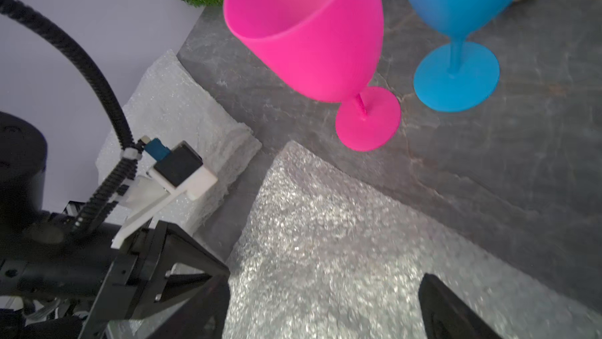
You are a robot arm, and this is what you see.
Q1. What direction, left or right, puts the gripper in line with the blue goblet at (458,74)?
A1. That's right.

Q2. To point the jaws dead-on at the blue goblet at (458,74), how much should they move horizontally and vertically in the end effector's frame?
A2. Go 133mm right and 60mm up.

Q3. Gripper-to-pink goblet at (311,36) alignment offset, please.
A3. 6mm left and 90mm up, roughly.

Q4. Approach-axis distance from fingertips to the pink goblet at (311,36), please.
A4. 58mm along the approach axis.

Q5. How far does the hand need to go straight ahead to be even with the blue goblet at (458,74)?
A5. 175mm from the fingertips.

